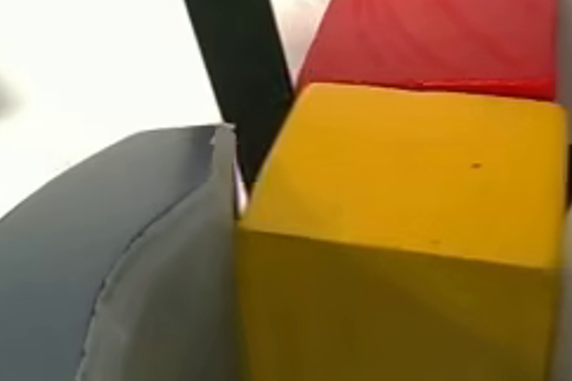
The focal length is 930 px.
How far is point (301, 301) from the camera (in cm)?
11.2
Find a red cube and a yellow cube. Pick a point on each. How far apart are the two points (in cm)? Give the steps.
Red cube: pixel (436, 31), depth ~ 15.5 cm
Yellow cube: pixel (400, 230), depth ~ 10.7 cm
Offset across the image ~ 3.6 cm
Depth offset = 15.5 - 10.7 = 4.8 cm
Straight-line distance = sqrt(offset across the image**2 + depth offset**2) = sqrt(3.6**2 + 4.8**2) = 6.0 cm
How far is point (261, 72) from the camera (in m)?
0.195
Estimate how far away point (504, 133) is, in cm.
12.0
